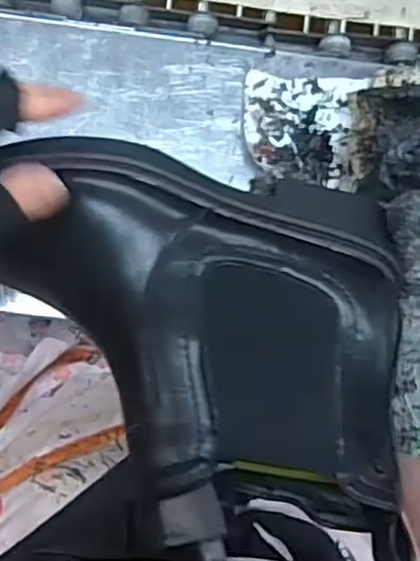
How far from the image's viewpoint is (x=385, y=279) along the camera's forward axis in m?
0.350

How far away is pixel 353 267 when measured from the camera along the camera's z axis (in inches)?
13.30

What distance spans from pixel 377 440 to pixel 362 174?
236mm

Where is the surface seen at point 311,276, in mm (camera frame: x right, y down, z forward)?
(47, -3, 326)

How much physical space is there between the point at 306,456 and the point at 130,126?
0.304m

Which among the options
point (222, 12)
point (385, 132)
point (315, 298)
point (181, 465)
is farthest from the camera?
point (222, 12)

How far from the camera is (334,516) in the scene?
318 millimetres

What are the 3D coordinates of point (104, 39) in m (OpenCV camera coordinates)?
(-0.083, -0.189, 0.509)

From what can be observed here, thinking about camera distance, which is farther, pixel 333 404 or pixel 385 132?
pixel 385 132

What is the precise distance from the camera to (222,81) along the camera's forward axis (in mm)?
526

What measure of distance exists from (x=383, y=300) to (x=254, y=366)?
80mm

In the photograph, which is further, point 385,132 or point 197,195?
point 385,132

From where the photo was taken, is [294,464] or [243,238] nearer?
[294,464]

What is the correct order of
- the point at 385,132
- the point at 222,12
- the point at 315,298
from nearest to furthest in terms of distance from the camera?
1. the point at 315,298
2. the point at 385,132
3. the point at 222,12

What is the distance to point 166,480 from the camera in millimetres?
289

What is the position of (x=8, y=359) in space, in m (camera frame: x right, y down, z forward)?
(-0.155, 0.060, 0.520)

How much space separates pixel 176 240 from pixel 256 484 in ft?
0.384

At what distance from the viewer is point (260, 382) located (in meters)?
0.306

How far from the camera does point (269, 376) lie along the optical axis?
306 mm

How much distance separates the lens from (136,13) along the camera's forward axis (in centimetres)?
54.7

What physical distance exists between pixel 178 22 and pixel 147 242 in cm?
30.5

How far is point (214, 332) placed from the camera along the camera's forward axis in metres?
0.315

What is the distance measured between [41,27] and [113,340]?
295mm
